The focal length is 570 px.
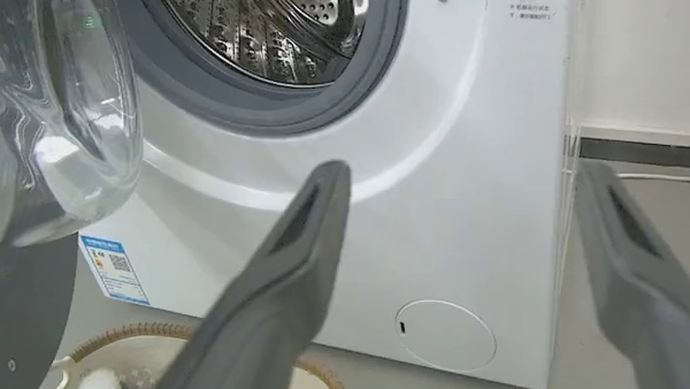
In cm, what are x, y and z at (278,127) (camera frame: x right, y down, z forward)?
(-6.3, -6.7, 57.0)

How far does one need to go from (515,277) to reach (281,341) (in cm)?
48.1

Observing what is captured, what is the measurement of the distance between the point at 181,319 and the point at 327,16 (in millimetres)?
488

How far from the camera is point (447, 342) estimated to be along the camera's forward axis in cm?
62.4

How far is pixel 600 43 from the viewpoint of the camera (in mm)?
868

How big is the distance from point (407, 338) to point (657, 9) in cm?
63.7

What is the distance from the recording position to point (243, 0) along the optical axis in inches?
33.66

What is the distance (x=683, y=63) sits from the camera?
831 mm

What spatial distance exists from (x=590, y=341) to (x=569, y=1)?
480mm

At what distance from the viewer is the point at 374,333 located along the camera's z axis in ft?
2.182

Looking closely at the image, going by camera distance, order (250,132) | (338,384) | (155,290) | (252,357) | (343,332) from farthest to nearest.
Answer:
(155,290)
(343,332)
(250,132)
(338,384)
(252,357)

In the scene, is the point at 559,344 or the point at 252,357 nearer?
the point at 252,357

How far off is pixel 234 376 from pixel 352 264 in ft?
1.764

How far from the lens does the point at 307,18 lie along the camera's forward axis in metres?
0.906

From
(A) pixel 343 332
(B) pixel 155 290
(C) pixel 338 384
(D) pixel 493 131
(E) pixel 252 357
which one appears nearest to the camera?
(E) pixel 252 357

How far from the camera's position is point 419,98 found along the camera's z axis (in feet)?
1.571

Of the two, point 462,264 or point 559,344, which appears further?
point 559,344

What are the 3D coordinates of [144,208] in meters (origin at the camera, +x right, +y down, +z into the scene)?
(-0.225, 0.014, 0.696)

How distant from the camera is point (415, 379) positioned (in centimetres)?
69.3

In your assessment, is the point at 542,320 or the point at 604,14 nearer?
the point at 542,320

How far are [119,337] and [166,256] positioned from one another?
0.138m

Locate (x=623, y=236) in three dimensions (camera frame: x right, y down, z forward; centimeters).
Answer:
(4.5, 0.7, 8.6)

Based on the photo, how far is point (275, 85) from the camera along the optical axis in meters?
0.610
